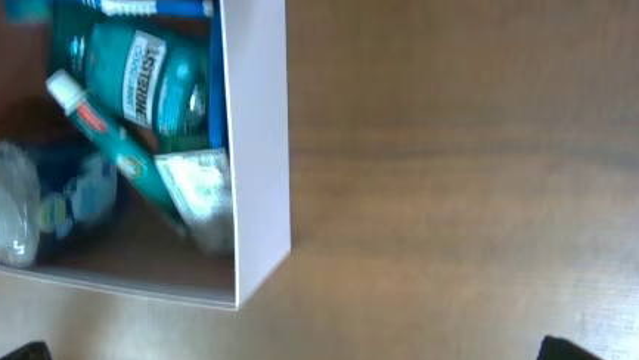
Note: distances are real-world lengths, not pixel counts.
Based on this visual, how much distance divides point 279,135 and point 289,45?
0.198 ft

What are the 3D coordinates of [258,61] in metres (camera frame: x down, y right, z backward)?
(-0.068, -0.035, -0.273)

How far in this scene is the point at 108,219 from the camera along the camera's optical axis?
1.198 ft

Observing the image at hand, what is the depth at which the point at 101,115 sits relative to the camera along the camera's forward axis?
324mm

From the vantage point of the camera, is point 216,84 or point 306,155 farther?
point 306,155

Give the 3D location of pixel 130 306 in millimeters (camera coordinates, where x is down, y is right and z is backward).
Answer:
(113, -169, -412)

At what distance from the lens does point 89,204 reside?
336mm

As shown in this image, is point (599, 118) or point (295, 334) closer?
point (599, 118)

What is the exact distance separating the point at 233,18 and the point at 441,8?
12.7 cm

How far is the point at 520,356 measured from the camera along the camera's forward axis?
32.9 centimetres

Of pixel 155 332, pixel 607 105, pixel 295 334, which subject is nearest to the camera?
pixel 607 105

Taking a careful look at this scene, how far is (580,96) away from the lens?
0.283 m

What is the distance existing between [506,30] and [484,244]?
0.432 ft

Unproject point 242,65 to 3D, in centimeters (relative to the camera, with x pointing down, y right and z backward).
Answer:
(-6.0, -4.1, -25.3)

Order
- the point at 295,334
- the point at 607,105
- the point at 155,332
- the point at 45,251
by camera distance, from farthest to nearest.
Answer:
the point at 155,332 → the point at 295,334 → the point at 45,251 → the point at 607,105

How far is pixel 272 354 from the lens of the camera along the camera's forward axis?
1.259ft

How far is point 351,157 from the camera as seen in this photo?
12.85 inches

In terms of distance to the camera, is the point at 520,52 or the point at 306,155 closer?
the point at 520,52

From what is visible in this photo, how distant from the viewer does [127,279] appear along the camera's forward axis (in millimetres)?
299

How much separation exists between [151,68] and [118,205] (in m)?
0.125

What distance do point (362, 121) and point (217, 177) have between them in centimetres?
10.1

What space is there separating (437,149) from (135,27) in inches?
8.33

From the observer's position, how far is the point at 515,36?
28.4cm
